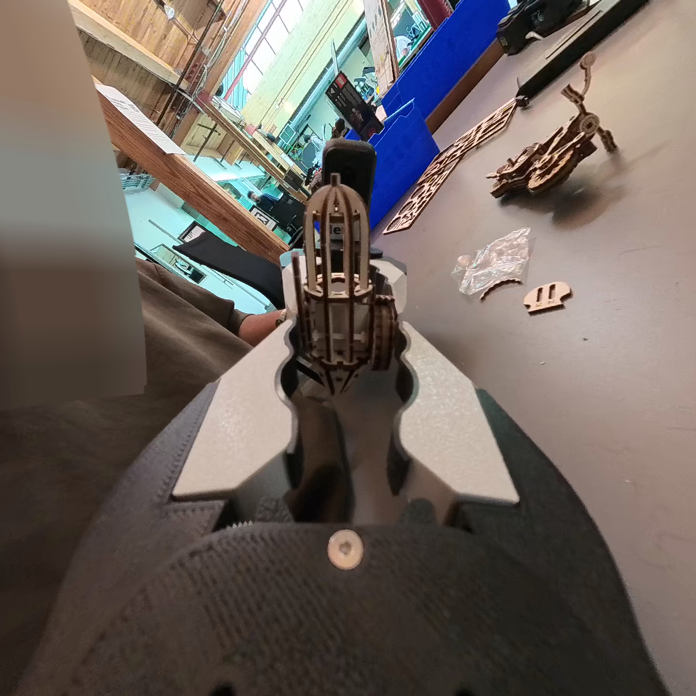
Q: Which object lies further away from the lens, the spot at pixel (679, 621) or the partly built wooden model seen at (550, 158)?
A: Looks like the partly built wooden model seen at (550, 158).
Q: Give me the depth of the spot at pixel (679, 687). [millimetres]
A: Close to 86 mm.
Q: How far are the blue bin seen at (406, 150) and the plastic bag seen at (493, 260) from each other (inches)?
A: 16.5 in or so.
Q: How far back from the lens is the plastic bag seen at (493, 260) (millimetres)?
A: About 258 mm from the camera.
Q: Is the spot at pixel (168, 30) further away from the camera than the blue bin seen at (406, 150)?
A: yes
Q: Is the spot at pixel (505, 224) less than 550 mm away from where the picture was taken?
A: yes
